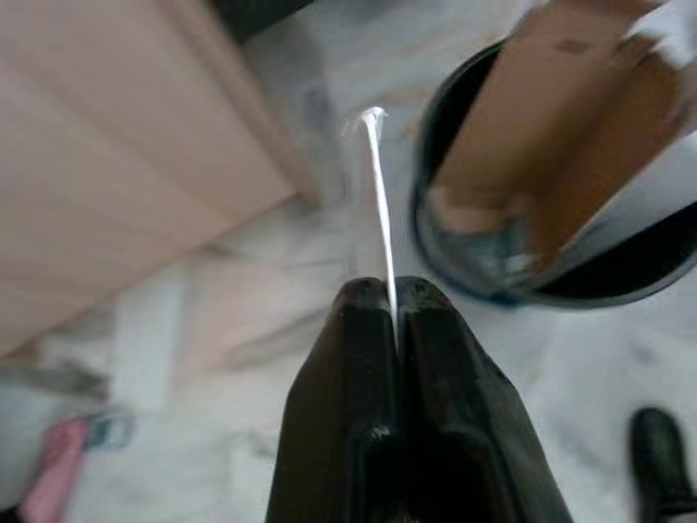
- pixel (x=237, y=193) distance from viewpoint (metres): 0.569
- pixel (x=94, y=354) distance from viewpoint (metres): 0.798
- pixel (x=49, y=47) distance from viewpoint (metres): 0.288
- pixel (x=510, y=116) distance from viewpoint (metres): 0.474
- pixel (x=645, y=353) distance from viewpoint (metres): 0.629
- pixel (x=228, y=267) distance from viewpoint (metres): 0.787
